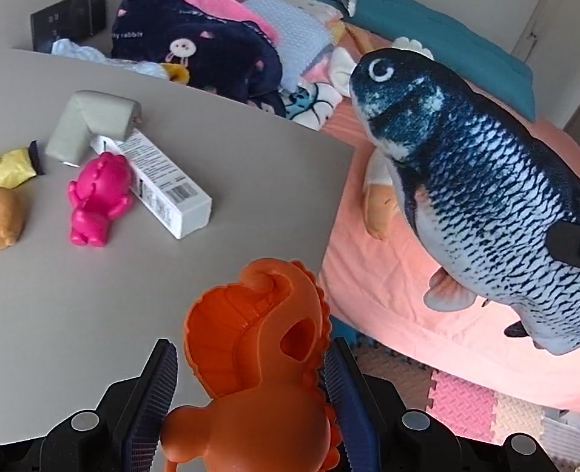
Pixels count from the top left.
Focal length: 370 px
i need the depth for the pink toy near column 99, row 198
21.7 cm
Using depth, how far is the pink toy near column 99, row 198 from the white box near column 162, row 186?
4.4 cm
Could you check if the orange toy near column 258, row 401 is closer to the camera than 4.1 cm? Reply YES or NO.
NO
How much farther off is the surface at column 102, row 352 than the plush fish near column 488, row 195?
3.6 cm
Which of the white box near column 162, row 186 and the navy blanket near column 190, row 43 is at the greater distance from the camera?
The navy blanket
What's farther from the viewpoint: the surface at column 85, row 223 or the surface at column 172, row 391?
The surface at column 85, row 223
Distance of the surface at column 355, row 412 from the lens?
8.1 cm
